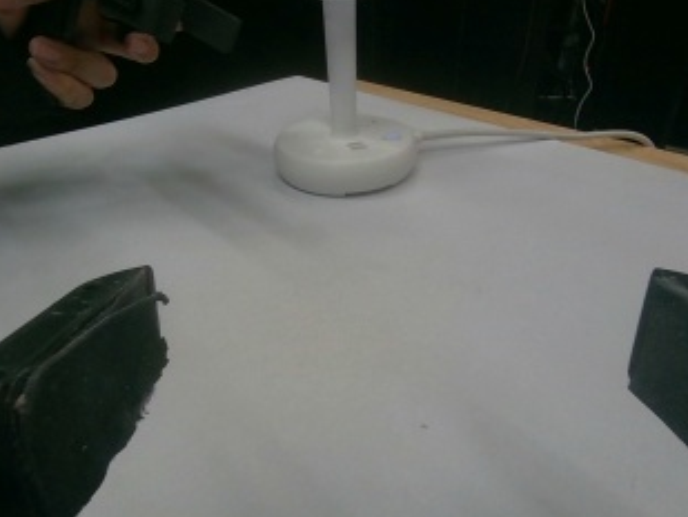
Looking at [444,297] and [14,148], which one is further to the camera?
[14,148]

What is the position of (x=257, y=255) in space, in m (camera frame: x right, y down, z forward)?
(-0.055, -0.002, 0.308)

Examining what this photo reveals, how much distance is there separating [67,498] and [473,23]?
1.55 metres

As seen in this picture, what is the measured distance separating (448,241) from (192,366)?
17.4 centimetres

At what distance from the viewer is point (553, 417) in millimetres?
198

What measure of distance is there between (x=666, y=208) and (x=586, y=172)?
70 mm

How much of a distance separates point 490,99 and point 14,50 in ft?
4.59

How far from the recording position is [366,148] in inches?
14.71

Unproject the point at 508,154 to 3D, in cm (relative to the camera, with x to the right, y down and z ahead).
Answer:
(14.5, -9.1, 42.6)

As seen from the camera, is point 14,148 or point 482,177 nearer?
point 482,177

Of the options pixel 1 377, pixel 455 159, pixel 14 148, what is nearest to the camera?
pixel 1 377

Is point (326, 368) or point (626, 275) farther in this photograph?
point (626, 275)

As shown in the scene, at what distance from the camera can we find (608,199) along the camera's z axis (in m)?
0.35

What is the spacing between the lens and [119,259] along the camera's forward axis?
0.31m

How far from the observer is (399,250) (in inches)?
12.08

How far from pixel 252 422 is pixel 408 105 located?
453 mm

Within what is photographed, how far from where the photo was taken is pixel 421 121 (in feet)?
1.69

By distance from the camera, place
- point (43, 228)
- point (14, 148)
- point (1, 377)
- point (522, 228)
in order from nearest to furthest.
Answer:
point (1, 377)
point (522, 228)
point (43, 228)
point (14, 148)

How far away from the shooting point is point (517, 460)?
0.18 metres

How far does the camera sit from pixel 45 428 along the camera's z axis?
60 mm

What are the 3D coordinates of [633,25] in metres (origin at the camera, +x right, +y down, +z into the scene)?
(0.818, -0.657, 1.354)

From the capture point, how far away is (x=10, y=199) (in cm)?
39.0
